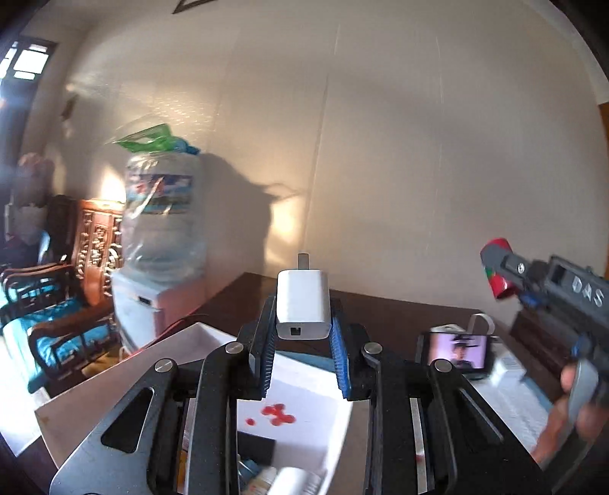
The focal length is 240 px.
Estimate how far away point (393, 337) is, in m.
0.442
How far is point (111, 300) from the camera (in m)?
0.641
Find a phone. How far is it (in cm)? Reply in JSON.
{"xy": [468, 351], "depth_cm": 29.6}
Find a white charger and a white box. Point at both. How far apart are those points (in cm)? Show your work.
White charger: pixel (303, 293), depth ≈ 10.3 cm
White box: pixel (309, 444), depth ≈ 18.6 cm
Gap across the image ≈ 18.8 cm
Depth gap = 18.6 - 10.3 = 8.3 cm
Distance = sqrt(gap across the image^2 + depth gap^2) = sqrt(18.8^2 + 8.3^2) = 20.6 cm
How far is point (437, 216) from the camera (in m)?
0.641
